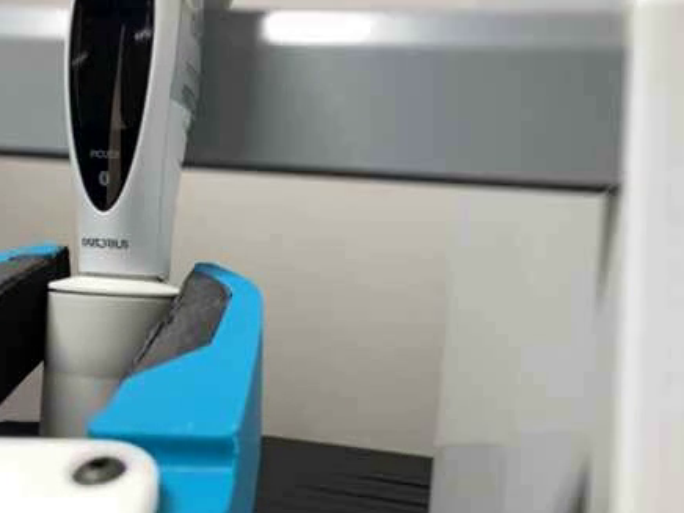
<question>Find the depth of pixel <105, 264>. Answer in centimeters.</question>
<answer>approx. 13.1cm</answer>
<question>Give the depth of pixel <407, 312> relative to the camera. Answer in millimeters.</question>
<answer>approx. 897mm</answer>
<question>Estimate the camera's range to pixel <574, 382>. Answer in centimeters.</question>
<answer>approx. 29.0cm</answer>
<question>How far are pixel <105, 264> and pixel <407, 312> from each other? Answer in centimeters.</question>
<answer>approx. 78.1cm</answer>
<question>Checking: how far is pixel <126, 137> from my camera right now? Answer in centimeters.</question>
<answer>approx. 13.1cm</answer>
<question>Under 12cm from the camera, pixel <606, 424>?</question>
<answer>no</answer>
